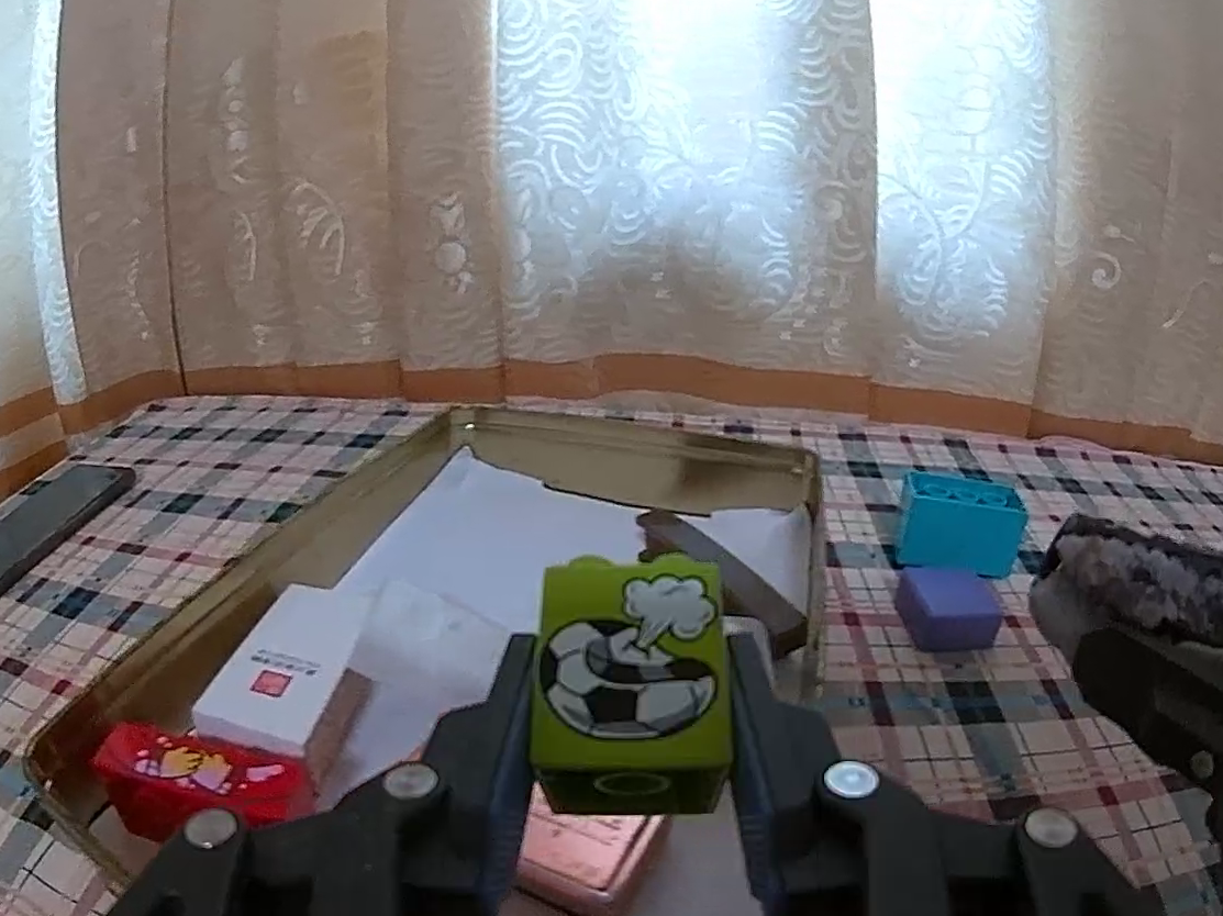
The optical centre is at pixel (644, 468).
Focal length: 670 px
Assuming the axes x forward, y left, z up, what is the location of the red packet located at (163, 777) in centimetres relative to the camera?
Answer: (13.2, 12.1, -7.6)
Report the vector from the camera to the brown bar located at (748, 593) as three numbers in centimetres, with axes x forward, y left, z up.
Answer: (24.4, -4.4, -4.0)
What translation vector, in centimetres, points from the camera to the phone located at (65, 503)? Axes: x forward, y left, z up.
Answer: (31.9, 36.1, -1.2)
